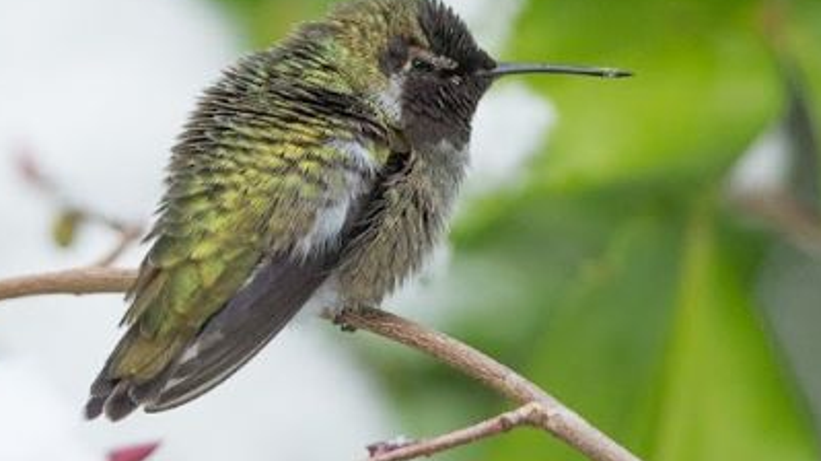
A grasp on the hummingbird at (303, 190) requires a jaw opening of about 4 cm.
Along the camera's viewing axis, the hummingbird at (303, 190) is 45 cm out.
